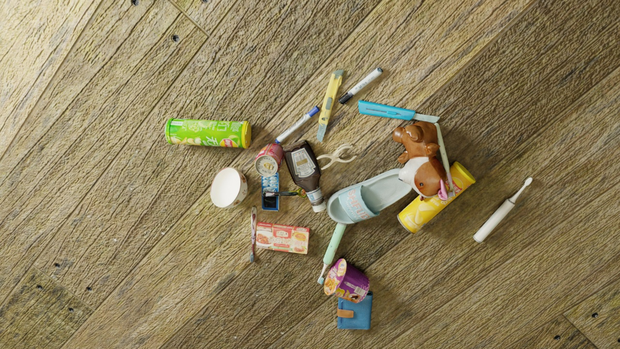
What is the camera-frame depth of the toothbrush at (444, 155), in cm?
110.8
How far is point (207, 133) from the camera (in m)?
1.127
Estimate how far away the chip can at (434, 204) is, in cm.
116.4
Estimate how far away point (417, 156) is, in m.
1.025
